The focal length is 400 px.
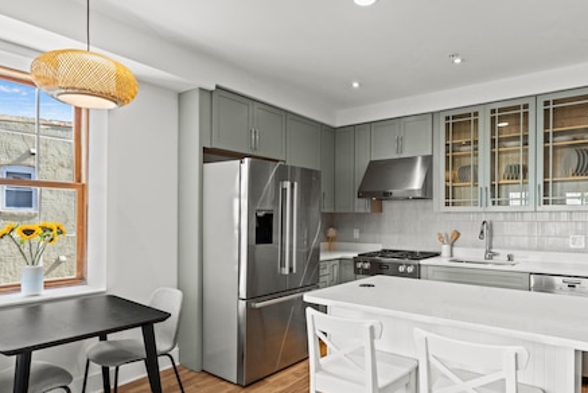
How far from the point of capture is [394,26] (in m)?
2.91

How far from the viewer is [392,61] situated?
3.55 meters

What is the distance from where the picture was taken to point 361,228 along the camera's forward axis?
206 inches

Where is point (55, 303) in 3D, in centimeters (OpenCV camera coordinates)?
(-158, 73, 291)

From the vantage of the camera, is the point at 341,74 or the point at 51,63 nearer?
the point at 51,63

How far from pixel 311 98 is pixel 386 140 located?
39.1 inches

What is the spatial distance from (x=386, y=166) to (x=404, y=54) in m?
1.46

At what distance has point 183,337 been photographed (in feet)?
12.1

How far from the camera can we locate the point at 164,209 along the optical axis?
3666mm

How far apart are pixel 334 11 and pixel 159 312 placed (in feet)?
7.41

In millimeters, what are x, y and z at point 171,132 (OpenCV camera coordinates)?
(-1050, -550, 3742)

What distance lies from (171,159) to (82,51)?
5.41ft

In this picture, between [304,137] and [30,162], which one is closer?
[30,162]

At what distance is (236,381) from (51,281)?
1.57 m

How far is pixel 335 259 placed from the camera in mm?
4466

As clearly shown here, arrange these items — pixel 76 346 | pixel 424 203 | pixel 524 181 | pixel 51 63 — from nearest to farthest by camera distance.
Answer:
pixel 51 63 → pixel 76 346 → pixel 524 181 → pixel 424 203

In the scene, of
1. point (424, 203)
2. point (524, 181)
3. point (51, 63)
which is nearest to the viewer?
point (51, 63)

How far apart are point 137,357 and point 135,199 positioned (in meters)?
1.31

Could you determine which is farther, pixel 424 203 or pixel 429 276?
pixel 424 203

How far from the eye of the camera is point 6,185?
3.02 meters

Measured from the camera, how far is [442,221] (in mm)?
4461

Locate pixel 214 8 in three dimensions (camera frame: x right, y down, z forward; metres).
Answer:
(-0.51, -1.23, 2.83)

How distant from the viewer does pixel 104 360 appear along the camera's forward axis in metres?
2.63
